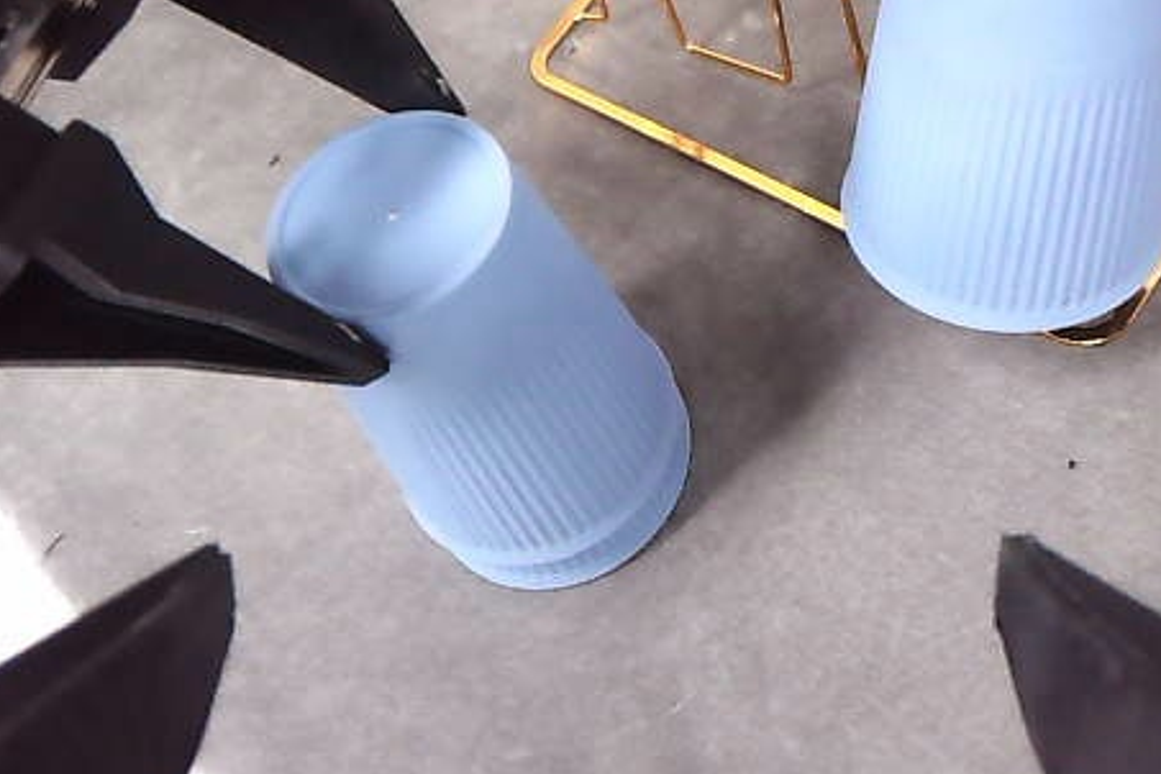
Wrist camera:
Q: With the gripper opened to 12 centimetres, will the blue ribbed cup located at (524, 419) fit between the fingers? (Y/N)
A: Y
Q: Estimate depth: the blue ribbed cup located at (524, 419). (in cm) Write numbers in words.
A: Twenty-six centimetres
